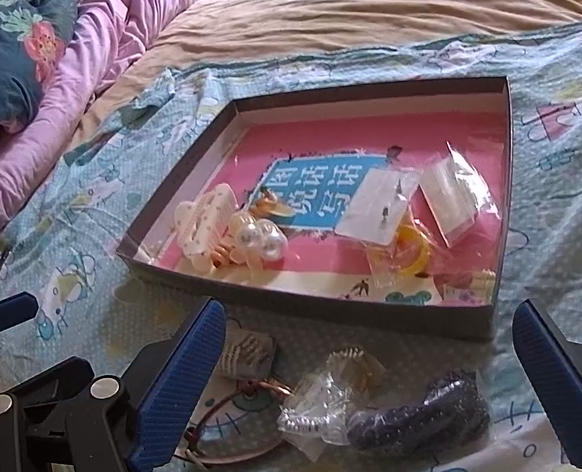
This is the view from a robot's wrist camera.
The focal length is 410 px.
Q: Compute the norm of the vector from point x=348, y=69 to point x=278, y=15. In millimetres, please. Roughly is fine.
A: 354 millimetres
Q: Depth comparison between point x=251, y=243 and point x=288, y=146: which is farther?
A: point x=288, y=146
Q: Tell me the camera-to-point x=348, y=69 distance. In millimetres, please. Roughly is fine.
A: 479 millimetres
